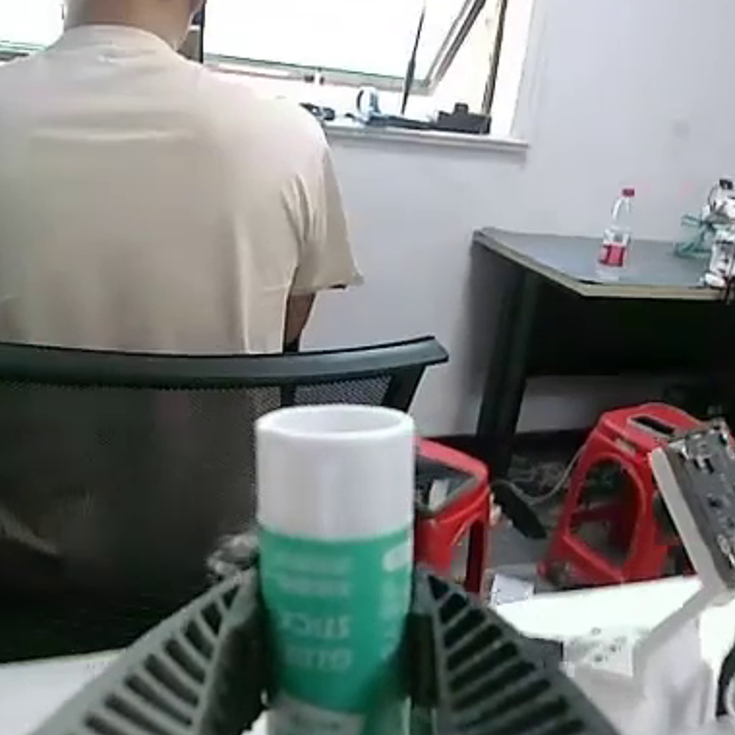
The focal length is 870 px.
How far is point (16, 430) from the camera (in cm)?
77.4
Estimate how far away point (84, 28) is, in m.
0.797
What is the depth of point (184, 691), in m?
0.100
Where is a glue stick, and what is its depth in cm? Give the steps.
Position in the image: (337, 540)
Opposite edges: (275, 645), (401, 645)
Apparent size = 401 − 275 = 126 px
Actual size ≈ 1.6 cm
Depth = focal length × actual size ÷ apparent size = 870 × 1.6 ÷ 126 = 11.0 cm
